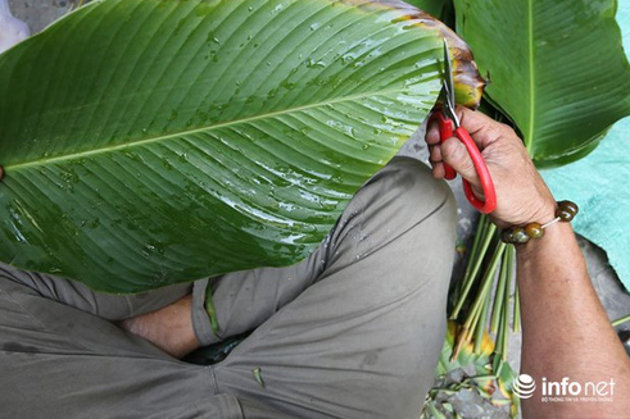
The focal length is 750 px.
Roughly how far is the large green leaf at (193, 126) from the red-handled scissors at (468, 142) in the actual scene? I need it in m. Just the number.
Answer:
0.250
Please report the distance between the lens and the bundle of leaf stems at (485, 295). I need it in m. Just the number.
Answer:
1.040
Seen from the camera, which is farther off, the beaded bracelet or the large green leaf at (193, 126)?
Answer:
beaded bracelet
